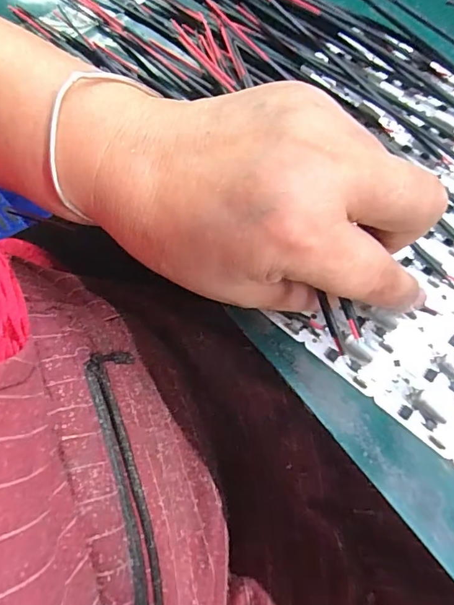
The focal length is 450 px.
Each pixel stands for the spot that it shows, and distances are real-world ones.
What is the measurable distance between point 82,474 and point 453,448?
0.148 meters

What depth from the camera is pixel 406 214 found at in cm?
15.1

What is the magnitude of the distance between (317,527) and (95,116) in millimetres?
263

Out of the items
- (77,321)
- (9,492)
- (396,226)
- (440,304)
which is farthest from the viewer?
(77,321)

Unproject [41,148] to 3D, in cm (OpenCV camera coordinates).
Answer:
(-7.4, -6.2, 16.9)

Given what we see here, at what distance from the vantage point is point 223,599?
253 millimetres

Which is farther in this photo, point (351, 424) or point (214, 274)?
point (351, 424)

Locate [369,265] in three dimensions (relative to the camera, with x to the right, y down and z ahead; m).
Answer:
(0.049, -0.013, 0.156)

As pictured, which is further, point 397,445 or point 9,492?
point 397,445

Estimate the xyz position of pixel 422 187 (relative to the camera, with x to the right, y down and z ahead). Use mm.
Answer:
(65, -39, 149)

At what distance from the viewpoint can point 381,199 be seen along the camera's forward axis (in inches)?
5.72

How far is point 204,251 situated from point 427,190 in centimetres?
7.8

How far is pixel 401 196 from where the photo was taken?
14.6 cm

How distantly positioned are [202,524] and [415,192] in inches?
7.81

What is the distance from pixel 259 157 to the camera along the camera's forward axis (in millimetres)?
141

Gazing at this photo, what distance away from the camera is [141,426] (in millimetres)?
236

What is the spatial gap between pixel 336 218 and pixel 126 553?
154 mm

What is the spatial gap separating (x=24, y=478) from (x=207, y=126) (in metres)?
0.132

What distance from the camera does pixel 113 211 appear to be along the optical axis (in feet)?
0.565

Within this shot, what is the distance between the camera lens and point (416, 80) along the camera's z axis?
0.841 feet

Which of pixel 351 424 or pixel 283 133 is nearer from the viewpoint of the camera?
pixel 283 133

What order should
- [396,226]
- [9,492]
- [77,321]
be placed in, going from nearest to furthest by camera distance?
[9,492], [396,226], [77,321]

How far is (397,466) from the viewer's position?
0.612 feet
